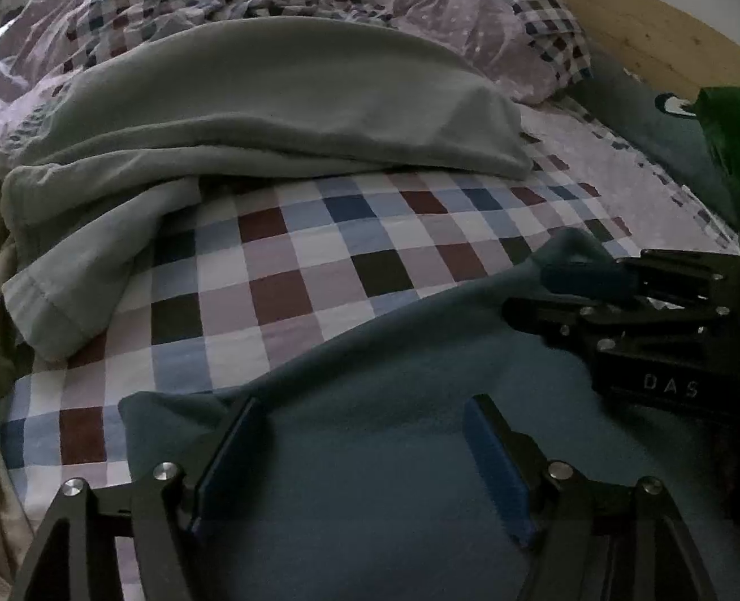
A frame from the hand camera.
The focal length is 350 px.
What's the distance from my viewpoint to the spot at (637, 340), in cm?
approximately 10.3 centimeters

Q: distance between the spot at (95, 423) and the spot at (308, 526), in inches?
approximately 3.7 inches

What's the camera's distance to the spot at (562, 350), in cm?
approximately 14.3 centimeters

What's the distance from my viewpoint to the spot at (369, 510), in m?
approximately 0.098 meters

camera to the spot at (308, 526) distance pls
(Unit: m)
approximately 0.092 meters

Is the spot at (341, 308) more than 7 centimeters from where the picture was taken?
yep

